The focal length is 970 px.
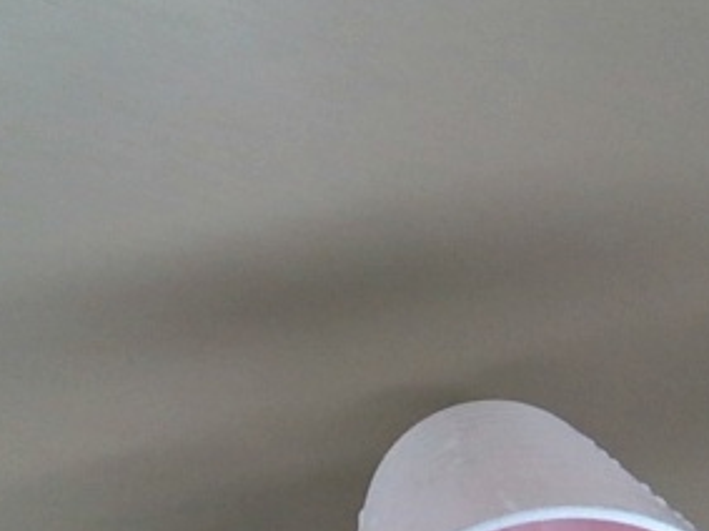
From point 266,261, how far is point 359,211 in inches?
1.23

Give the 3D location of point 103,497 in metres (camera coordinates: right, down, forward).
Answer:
(-0.077, 0.071, 0.296)

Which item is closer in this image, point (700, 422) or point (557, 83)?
point (557, 83)

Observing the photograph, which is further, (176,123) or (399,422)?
(399,422)

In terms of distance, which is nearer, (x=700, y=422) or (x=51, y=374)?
(x=51, y=374)

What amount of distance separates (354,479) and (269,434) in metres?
0.03

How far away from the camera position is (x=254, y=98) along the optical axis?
28.3 cm

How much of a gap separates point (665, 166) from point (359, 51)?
10.1 cm

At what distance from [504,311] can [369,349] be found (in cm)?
4.4

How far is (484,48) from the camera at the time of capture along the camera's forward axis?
28.9 cm

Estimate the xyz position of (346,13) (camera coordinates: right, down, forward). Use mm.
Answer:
(-2, -71, 283)

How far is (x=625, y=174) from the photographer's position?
30.0cm

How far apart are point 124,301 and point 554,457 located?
149 millimetres

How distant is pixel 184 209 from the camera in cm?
28.6

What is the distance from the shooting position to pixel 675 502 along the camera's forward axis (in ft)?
1.05

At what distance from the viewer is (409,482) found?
7.77 inches

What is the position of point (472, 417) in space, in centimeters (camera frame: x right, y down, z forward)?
(3.1, 4.1, 25.6)

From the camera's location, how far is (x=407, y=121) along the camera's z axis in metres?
0.29

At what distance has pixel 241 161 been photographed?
286 millimetres

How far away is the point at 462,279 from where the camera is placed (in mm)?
299

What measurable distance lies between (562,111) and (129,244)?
134 millimetres
